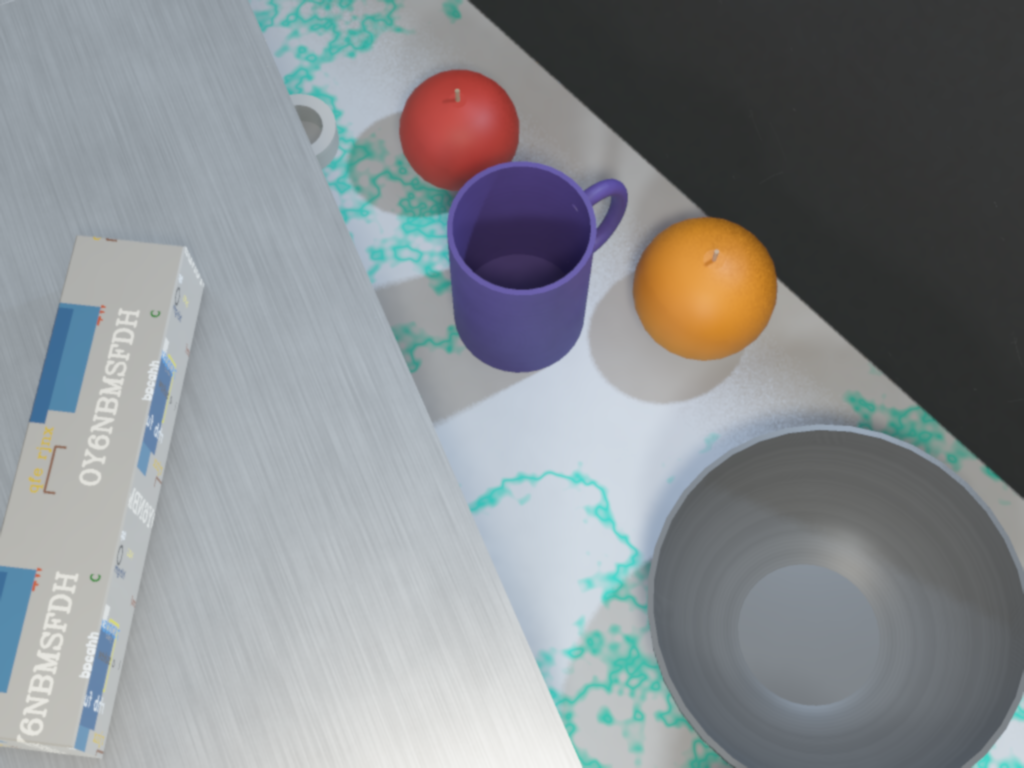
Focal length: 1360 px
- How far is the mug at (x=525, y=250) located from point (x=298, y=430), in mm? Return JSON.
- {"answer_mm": 313}
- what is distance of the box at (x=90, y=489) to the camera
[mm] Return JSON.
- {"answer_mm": 504}
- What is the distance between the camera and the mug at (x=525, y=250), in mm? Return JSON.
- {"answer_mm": 833}
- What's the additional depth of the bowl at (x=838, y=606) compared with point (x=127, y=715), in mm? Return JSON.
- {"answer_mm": 250}
